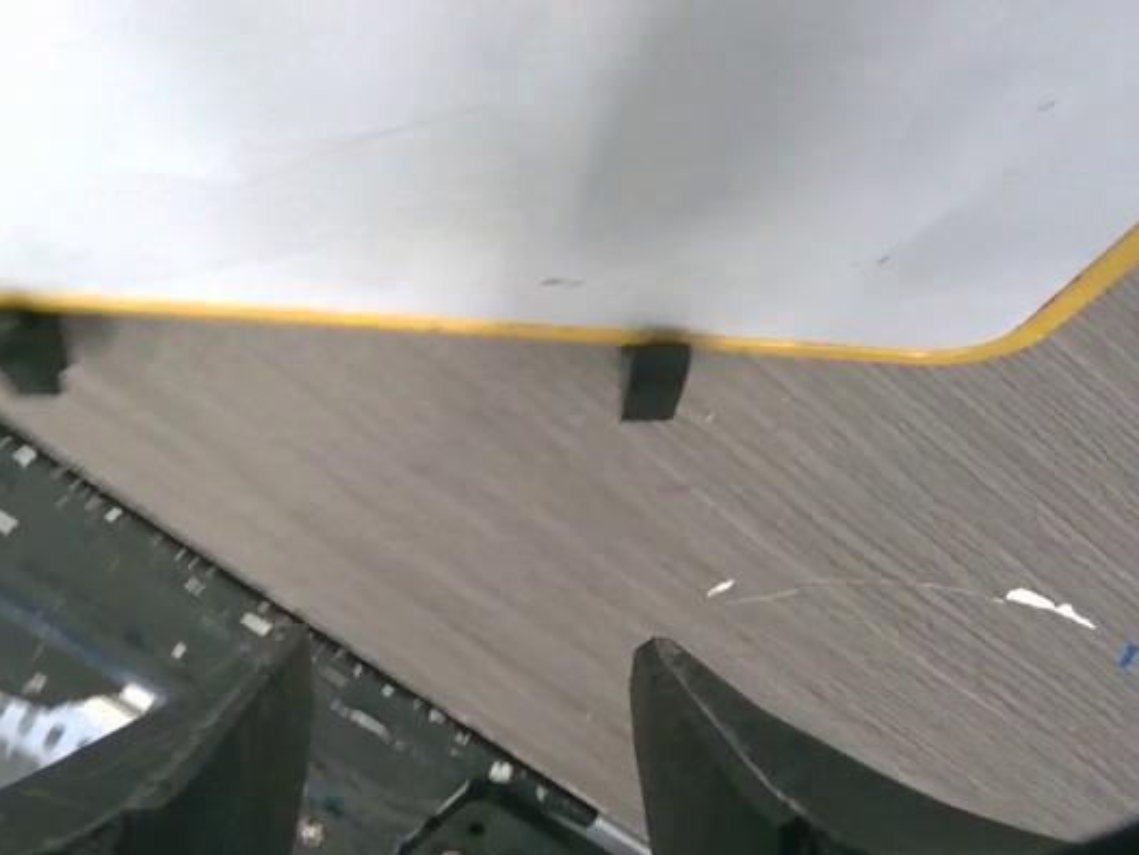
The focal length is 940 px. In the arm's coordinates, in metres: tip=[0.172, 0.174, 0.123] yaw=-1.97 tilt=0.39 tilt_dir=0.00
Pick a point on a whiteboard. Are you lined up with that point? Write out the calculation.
Whiteboard: pixel (808, 174)
Spot straight below the gripper: (544, 389)
Error right in the picture ≈ 0.045 m
Error up in the picture ≈ 0.068 m
Picture right, in the arm's axes = (cos(yaw), sin(yaw)) = (cos(-1.97), sin(-1.97)) = (-0.389, -0.921)
Picture up, in the arm's axes = (-sin(yaw), cos(yaw)) = (0.921, -0.389)
Move = error right * picture right + error up * picture up = 0.045 * (-0.389, -0.921) + 0.068 * (0.921, -0.389) = (0.045, -0.068) m
Goal = tip + move = (0.172, 0.174) + (0.045, -0.068) = (0.217, 0.106) m
Distance to move = sqrt(0.045^2 + (-0.068)^2) = 0.082 m
Lined up (within 0.02 m)? 0.082 >= 0.02, so no
